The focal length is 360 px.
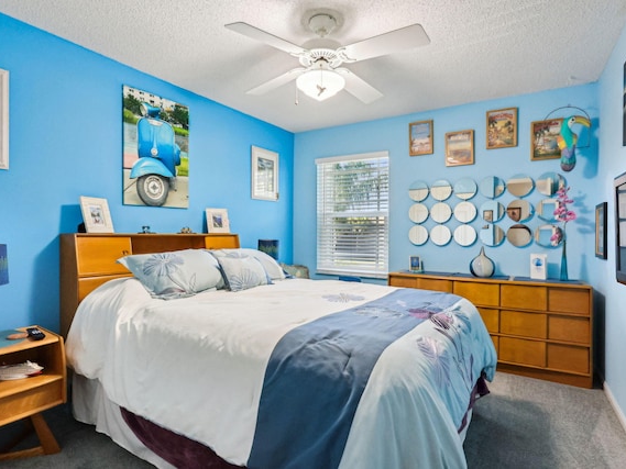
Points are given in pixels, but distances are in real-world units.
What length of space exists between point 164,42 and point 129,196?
48.0 inches

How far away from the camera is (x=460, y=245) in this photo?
3.87 metres

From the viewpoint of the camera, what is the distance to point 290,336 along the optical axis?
5.06 feet

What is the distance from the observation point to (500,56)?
2.77 m

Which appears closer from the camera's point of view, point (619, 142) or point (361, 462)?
point (361, 462)

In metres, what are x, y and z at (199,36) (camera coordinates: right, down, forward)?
(-0.79, -1.37, 2.46)

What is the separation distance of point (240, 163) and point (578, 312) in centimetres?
349

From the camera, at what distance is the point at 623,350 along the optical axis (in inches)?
94.4

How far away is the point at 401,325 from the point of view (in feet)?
5.67

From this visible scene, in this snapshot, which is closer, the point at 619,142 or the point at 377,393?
the point at 377,393

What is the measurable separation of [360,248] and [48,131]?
132 inches

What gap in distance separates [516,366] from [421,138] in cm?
248

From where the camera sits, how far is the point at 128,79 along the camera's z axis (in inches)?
114

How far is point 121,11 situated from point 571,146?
367 cm

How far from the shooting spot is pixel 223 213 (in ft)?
12.3

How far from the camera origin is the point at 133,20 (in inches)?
89.3

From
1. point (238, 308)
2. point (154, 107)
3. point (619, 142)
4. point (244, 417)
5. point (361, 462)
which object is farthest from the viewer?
point (154, 107)

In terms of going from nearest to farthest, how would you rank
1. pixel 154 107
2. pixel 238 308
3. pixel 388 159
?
pixel 238 308
pixel 154 107
pixel 388 159

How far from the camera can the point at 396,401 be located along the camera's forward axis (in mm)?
1192

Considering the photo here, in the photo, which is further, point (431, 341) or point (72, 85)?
point (72, 85)

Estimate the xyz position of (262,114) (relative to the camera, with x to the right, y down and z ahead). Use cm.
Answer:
(-59, -140, 416)

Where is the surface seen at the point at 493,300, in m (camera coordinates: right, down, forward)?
(1.66, 0.61, 3.33)

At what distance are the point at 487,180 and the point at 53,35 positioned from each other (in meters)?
3.90
